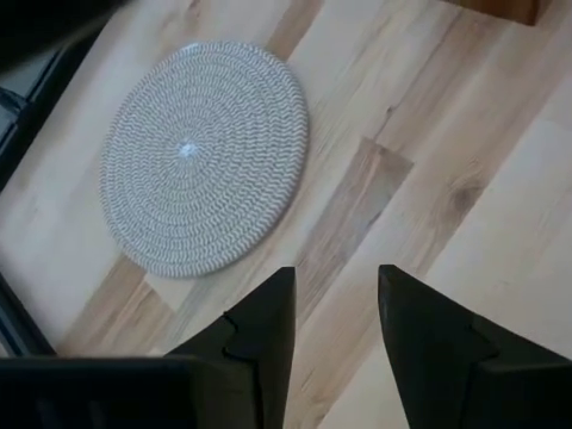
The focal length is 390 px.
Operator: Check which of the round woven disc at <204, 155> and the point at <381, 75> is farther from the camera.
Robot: The round woven disc at <204, 155> is the farther one.
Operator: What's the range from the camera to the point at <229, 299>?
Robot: The depth is 28.0 cm.
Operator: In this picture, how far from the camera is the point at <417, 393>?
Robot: 7.7 cm.
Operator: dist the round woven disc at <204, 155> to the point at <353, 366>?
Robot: Around 18.9 cm, point to point.
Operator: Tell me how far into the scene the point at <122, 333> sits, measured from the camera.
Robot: The point at <122, 333> sits about 31.7 cm away.
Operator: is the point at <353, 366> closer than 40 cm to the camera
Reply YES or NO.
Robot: YES.
